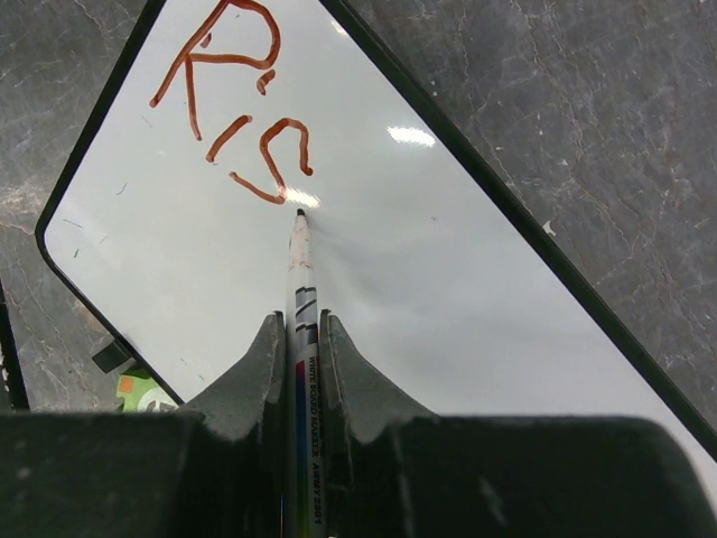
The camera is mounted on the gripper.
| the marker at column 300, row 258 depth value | 16.3 centimetres. |
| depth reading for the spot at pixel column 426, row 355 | 19.3 centimetres. |
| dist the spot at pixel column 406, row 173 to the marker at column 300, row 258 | 4.5 centimetres. |
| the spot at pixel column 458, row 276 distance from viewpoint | 17.2 centimetres. |
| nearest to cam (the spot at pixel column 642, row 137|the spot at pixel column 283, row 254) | The spot at pixel column 283, row 254. |
